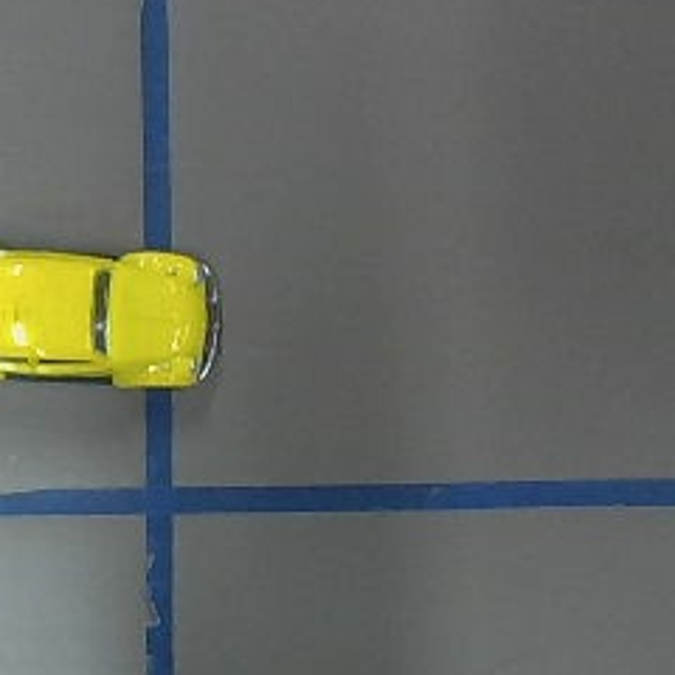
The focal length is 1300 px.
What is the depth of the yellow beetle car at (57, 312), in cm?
44.4
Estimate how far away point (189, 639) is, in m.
0.476
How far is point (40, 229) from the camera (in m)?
0.464
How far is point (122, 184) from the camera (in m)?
0.464
